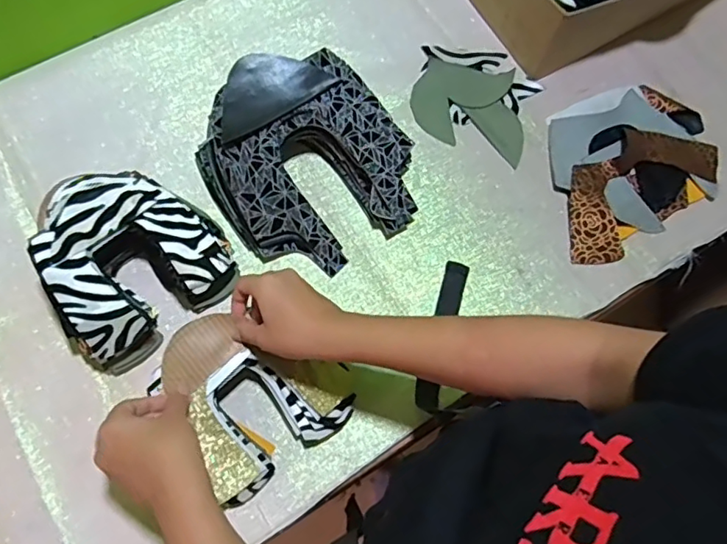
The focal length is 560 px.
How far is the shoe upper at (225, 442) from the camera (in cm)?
52.7
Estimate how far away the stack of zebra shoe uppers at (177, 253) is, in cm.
55.6
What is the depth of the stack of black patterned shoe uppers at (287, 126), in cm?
59.0
